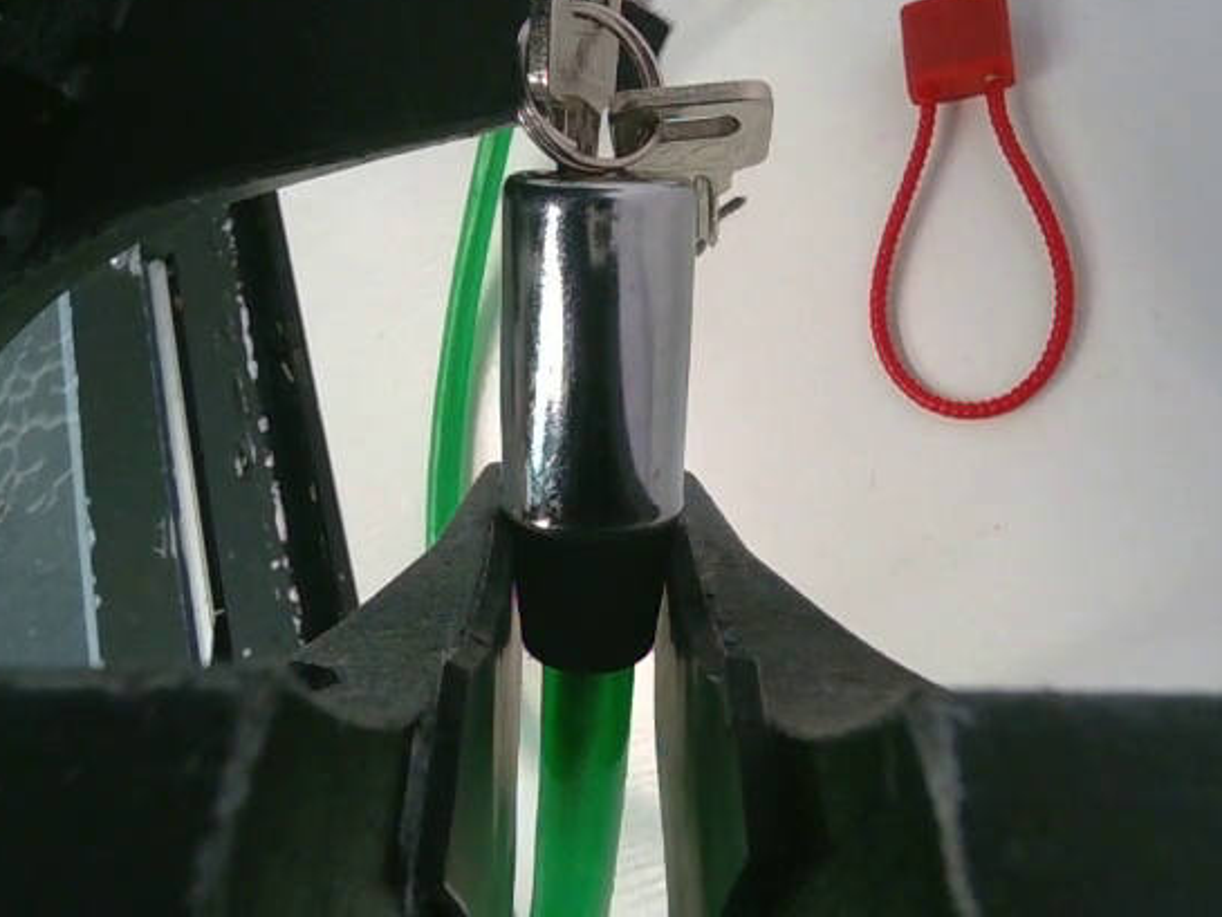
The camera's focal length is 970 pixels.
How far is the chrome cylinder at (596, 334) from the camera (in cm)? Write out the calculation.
Physical size ≈ 3.9 cm
Opposite edges: (591, 532), (601, 178)
Size in pixels = √((601 - 591)² + (532 - 178)²) = 354 px
Depth = focal length × physical size / size in pixels = 970 × 3.9 / 354 = 10.7 cm
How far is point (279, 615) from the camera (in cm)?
40.7
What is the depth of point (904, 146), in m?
0.330
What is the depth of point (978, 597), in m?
0.286
